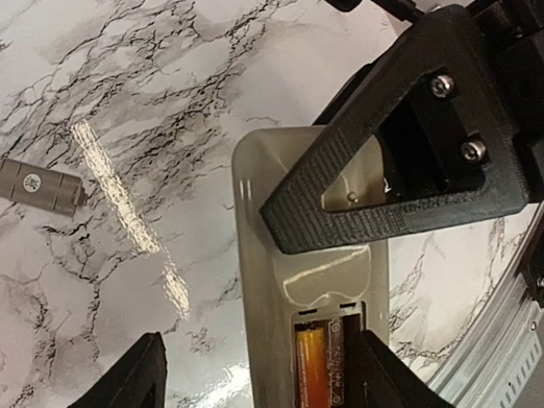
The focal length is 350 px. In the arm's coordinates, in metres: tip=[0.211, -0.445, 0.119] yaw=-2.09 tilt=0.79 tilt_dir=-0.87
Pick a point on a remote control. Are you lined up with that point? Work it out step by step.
Remote control: at (283, 284)
Where the gripper would land if lowered vertically: (252, 347)
Offset right in the picture: about 0.007 m
Offset up in the picture: about 0.019 m
Picture right, in the arm's axes = (cos(yaw), sin(yaw)) = (cos(-2.09), sin(-2.09)) = (-0.496, -0.868)
Picture up, in the arm's axes = (-sin(yaw), cos(yaw)) = (0.868, -0.496)
Move = offset right * picture right + offset up * picture up = 0.007 * (-0.496, -0.868) + 0.019 * (0.868, -0.496) = (0.013, -0.015) m
Target = tip + move = (0.211, -0.445) + (0.013, -0.015) = (0.224, -0.460) m
Distance to move = sqrt(0.013^2 + (-0.015)^2) = 0.01985 m
Lined up (within 0.02 m)? 0.01985 < 0.02, so yes
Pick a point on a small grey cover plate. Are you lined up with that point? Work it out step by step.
Small grey cover plate: at (40, 186)
Where the gripper would land if lowered vertically: (252, 347)
Offset right in the picture: about -0.097 m
Offset up in the picture: about 0.070 m
Picture right, in the arm's axes = (cos(yaw), sin(yaw)) = (cos(-2.09), sin(-2.09)) = (-0.496, -0.868)
Picture up, in the arm's axes = (-sin(yaw), cos(yaw)) = (0.868, -0.496)
Move = offset right * picture right + offset up * picture up = -0.097 * (-0.496, -0.868) + 0.070 * (0.868, -0.496) = (0.109, 0.049) m
Target = tip + move = (0.211, -0.445) + (0.109, 0.049) = (0.320, -0.396) m
Distance to move = sqrt(0.109^2 + 0.049^2) = 0.120 m
Lined up (within 0.02 m)? 0.120 >= 0.02, so no
